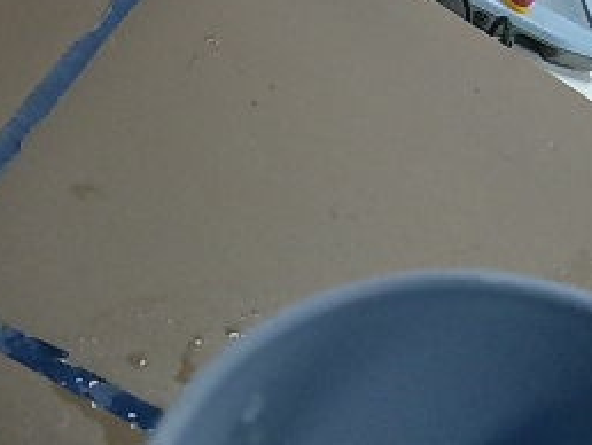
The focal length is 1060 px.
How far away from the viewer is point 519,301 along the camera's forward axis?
185mm

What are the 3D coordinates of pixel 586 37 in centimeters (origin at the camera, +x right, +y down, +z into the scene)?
(26.8, -17.0, 95.7)

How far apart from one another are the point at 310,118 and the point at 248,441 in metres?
0.323

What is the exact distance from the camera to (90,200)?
383 mm

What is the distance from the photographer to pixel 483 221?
20.10 inches

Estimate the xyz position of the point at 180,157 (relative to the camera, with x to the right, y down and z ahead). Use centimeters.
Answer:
(-4.6, -2.6, 42.6)

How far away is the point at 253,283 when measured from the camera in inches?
15.65

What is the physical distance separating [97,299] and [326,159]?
0.510 ft

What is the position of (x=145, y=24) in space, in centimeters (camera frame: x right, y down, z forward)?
(-6.8, -9.0, 47.8)

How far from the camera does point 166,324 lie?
36.2 cm

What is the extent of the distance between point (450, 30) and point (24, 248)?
364 mm

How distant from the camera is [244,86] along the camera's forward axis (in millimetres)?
484

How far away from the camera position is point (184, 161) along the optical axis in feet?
1.393

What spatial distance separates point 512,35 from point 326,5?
385 millimetres

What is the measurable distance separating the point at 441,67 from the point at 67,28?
237 mm

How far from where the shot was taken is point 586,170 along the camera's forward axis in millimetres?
607

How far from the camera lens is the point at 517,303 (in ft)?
0.606

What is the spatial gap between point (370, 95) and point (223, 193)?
143 mm
